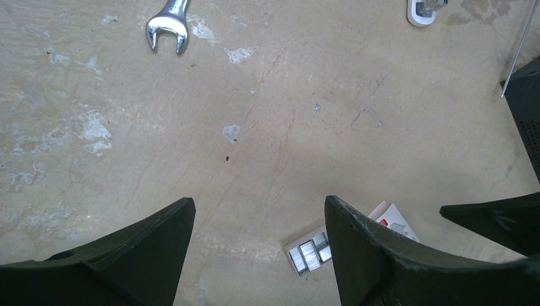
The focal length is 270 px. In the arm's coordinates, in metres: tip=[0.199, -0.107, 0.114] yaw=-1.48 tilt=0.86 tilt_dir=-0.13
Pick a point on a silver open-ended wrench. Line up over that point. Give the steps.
Silver open-ended wrench: at (167, 22)
Where the gripper would land: (236, 183)
Error right in the image ~ -0.059 m
Error up in the image ~ 0.134 m
Image right, in the arm's axes = (cos(yaw), sin(yaw)) = (cos(-1.48), sin(-1.48)) = (0.091, -0.996)
Image up, in the arm's axes = (-sin(yaw), cos(yaw)) = (0.996, 0.091)
Move = error right * image right + error up * image up = -0.059 * (0.091, -0.996) + 0.134 * (0.996, 0.091) = (0.128, 0.071) m
Goal = tip + move = (0.199, -0.107) + (0.128, 0.071) = (0.327, -0.036) m
Distance to move = sqrt(0.128**2 + 0.071**2) = 0.146 m
Lined up already (within 0.02 m)? 0.146 >= 0.02, so no
